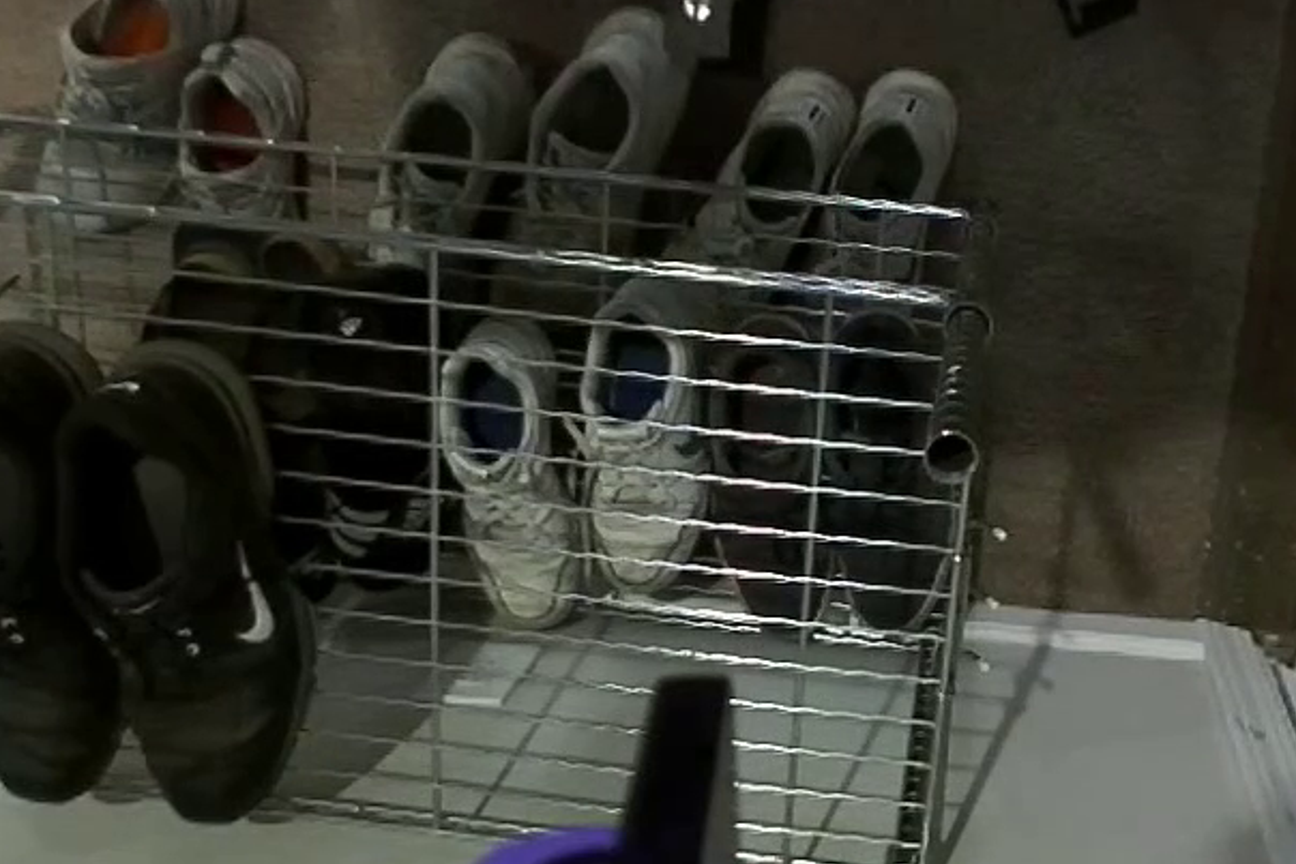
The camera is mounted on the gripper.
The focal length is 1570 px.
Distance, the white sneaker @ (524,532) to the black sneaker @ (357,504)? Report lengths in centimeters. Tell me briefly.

About 15 centimeters, straight-line.

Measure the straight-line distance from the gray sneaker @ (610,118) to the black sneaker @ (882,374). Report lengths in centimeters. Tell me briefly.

It comes to 33 centimeters.

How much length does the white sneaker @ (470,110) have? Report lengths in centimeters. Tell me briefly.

Around 19 centimeters, longest side.

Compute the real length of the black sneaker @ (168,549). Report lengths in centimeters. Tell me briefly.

Best guess, 31 centimeters.

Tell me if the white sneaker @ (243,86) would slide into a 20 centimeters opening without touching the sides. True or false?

true

